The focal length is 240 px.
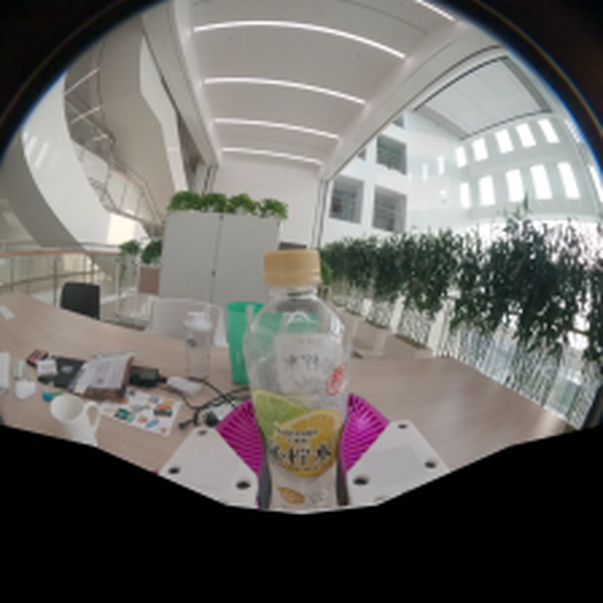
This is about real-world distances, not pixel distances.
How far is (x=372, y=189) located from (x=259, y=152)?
14.131ft

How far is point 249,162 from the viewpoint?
7.512 m

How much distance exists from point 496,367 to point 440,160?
5.581m

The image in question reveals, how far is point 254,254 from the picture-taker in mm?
2924

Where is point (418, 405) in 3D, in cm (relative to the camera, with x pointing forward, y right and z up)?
(63.9, 37.8, -33.9)

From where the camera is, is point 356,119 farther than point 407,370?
Yes

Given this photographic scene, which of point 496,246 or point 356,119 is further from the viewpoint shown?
point 356,119

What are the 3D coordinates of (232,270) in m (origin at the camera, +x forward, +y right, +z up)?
(2.891, -0.873, 0.377)

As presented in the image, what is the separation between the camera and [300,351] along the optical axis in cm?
9.9

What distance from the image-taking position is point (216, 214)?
2776mm

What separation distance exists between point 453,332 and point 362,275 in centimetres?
234.7

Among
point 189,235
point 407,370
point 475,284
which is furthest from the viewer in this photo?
point 189,235

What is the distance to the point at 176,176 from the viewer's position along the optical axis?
5.680m

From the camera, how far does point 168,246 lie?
2677 mm

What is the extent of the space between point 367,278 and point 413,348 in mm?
1918

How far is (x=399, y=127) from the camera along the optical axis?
16.713ft

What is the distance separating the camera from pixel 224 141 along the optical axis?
653.0 centimetres

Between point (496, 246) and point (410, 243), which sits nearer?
point (496, 246)

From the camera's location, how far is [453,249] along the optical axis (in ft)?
7.601

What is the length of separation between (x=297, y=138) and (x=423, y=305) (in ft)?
22.043

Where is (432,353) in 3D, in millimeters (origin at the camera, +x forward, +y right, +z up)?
(2473, 1567, -646)

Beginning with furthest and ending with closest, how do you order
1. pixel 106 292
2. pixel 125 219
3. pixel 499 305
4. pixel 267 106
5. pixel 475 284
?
pixel 267 106 → pixel 125 219 → pixel 106 292 → pixel 475 284 → pixel 499 305

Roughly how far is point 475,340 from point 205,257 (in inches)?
129.95
